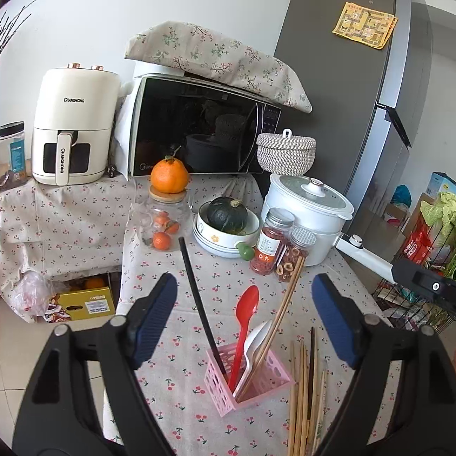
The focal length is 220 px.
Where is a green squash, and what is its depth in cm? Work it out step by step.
Location: (226, 224)
Edge pixels: (207, 209), (247, 219)
Size in the image = sqrt((247 - 207)^2 + (219 - 209)^2) = 41 px
Actual size: about 9.4 cm
Depth = focal length * actual size / size in the image = 220 * 9.4 / 41 = 50.4 cm
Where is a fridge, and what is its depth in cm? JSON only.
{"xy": [359, 87], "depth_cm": 57.2}
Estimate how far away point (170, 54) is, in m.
0.319
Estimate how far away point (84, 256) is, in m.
0.468
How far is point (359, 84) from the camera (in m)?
0.567
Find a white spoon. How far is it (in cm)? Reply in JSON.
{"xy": [253, 350], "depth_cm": 20.8}
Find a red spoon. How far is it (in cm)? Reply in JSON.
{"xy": [244, 322], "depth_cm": 21.9}
